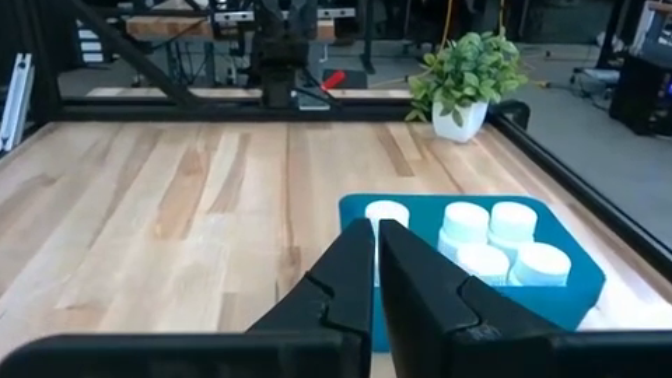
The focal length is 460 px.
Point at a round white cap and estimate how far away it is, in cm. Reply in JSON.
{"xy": [466, 217], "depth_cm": 37.6}
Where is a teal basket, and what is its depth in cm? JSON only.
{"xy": [560, 303], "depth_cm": 31.9}
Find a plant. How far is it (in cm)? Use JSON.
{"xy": [473, 74], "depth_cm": 64.8}
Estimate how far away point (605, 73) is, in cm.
386.9
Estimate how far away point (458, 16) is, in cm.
398.1
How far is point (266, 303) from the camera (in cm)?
38.1
